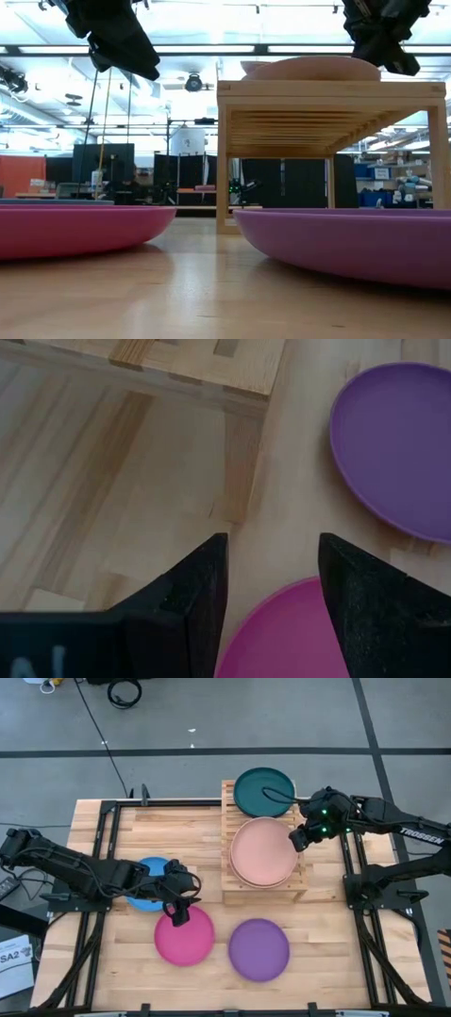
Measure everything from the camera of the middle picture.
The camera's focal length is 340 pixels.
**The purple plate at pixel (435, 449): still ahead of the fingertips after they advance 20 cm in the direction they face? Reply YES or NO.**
YES

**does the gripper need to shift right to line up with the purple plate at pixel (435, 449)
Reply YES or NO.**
YES

